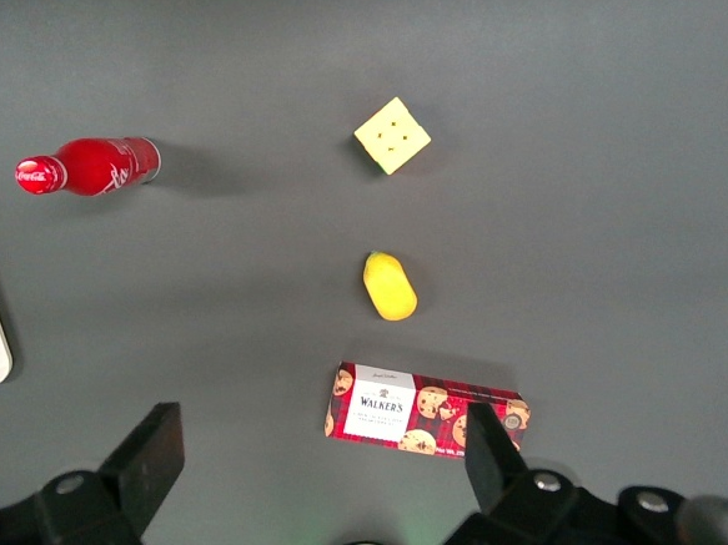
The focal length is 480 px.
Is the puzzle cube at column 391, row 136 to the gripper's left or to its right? right
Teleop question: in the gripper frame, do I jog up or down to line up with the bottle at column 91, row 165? up
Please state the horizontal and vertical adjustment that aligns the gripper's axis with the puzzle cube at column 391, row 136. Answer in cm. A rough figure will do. 5 centimeters to the right and 12 centimeters up
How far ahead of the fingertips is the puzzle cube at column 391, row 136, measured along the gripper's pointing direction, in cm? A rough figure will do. 35 centimeters
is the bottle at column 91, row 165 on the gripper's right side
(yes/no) no
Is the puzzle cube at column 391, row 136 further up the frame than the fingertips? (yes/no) yes
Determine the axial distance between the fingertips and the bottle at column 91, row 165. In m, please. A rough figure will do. 0.27 meters
